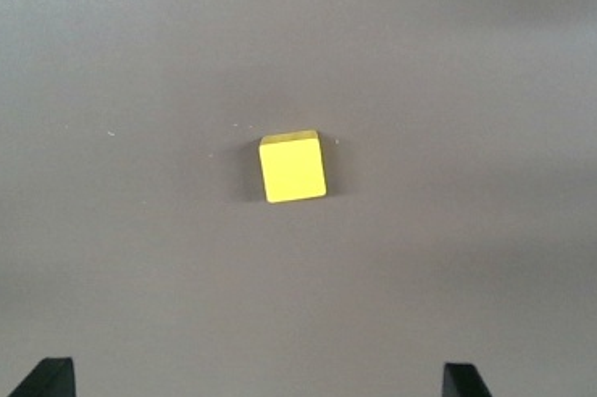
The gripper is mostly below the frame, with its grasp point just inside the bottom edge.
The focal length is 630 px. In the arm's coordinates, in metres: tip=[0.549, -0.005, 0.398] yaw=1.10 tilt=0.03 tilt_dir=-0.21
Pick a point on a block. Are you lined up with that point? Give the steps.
Block: pixel (291, 165)
Spot straight below the gripper: (285, 162)
Error right in the picture ≈ 0.004 m
Error up in the picture ≈ -0.002 m
Picture right, in the arm's axes = (cos(yaw), sin(yaw)) = (cos(1.10), sin(1.10)) = (0.454, 0.891)
Picture up, in the arm's axes = (-sin(yaw), cos(yaw)) = (-0.891, 0.454)
Move = error right × picture right + error up × picture up = 0.004 × (0.454, 0.891) + (-0.002) × (-0.891, 0.454) = (0.004, 0.003) m
Target = tip + move = (0.549, -0.005) + (0.004, 0.003) = (0.553, -0.002) m
Length of the move = √(0.004² + 0.003²) = 0.005 m
Lined up (within 0.02 m)? 0.005 < 0.02, so yes
